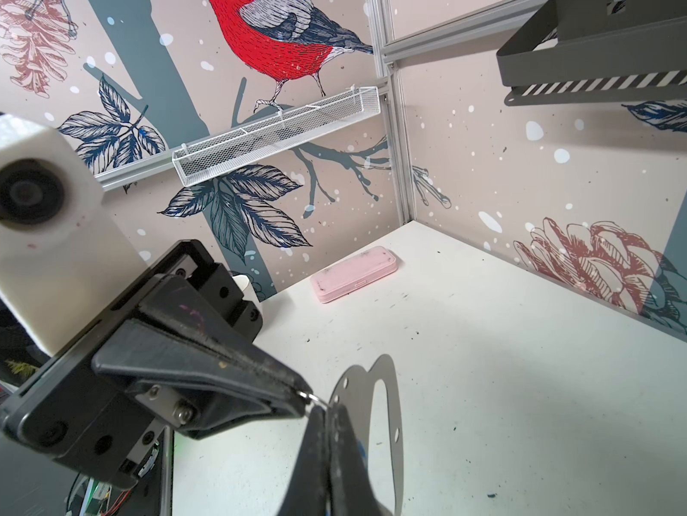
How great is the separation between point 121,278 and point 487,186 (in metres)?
0.684

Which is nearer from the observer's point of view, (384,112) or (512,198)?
(512,198)

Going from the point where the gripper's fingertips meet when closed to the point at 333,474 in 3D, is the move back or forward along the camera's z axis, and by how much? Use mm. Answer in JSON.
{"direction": "back", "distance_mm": 28}

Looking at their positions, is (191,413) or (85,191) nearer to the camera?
(85,191)

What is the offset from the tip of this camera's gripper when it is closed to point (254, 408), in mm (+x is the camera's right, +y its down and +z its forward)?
(-31, 6, 19)

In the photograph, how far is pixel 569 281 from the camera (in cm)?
57.5

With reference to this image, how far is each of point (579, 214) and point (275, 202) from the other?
0.621 m

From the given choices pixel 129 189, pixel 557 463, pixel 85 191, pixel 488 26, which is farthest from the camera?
pixel 129 189

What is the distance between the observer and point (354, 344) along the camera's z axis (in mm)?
553

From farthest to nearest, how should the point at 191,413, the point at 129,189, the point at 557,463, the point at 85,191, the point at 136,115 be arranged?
the point at 129,189 → the point at 136,115 → the point at 557,463 → the point at 191,413 → the point at 85,191

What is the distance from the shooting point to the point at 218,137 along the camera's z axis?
0.595m

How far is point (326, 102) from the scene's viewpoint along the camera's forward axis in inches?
26.05

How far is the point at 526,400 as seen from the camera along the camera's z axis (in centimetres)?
40.7

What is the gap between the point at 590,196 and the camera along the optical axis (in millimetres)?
493

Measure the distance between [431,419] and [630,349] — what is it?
0.965 ft

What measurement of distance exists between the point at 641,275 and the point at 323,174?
636mm

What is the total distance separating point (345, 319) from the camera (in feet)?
2.005

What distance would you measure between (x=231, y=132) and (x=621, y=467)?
76.1cm

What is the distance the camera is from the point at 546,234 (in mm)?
582

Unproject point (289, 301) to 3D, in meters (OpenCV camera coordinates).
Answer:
(-0.133, 0.099, 0.702)

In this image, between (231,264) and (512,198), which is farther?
(231,264)

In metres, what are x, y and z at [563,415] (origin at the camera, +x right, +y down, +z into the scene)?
(0.277, 0.185, 0.384)

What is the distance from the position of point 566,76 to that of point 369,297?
0.456 meters

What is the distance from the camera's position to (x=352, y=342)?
0.556 meters

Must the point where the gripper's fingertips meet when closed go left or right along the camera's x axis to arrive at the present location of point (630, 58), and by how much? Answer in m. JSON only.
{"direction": "right", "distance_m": 0.254}

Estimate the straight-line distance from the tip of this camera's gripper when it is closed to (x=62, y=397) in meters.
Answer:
0.098

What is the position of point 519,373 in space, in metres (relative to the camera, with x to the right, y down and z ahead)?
(0.254, 0.157, 0.438)
